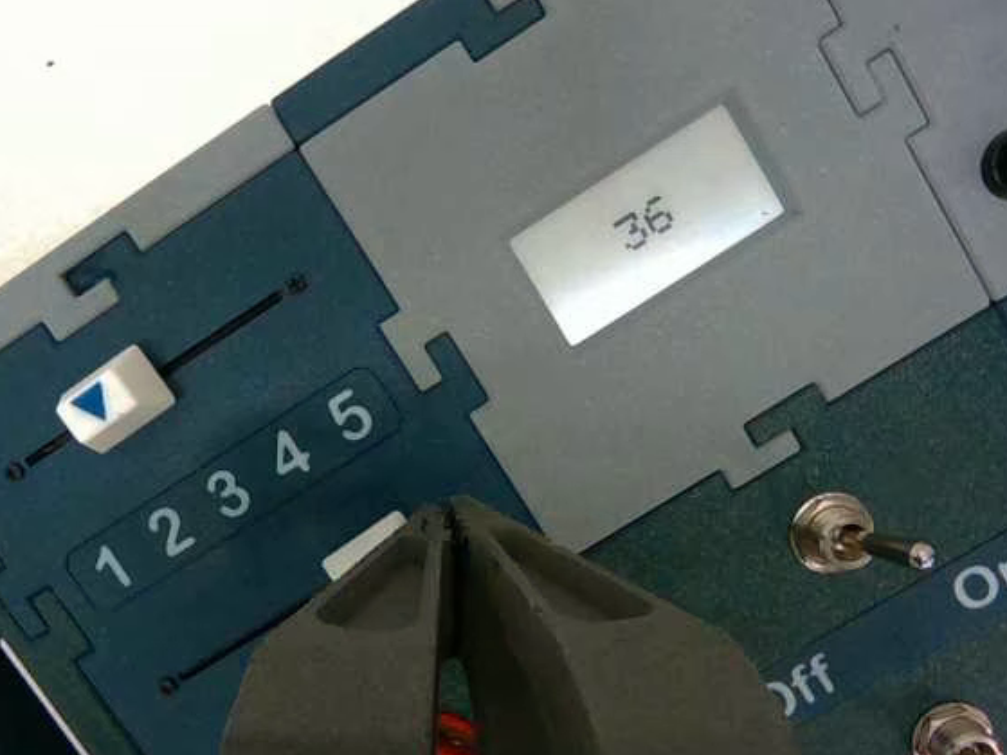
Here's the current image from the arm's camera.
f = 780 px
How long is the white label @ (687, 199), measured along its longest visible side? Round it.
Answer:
0.05 meters
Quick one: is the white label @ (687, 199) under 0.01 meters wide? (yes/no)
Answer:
No
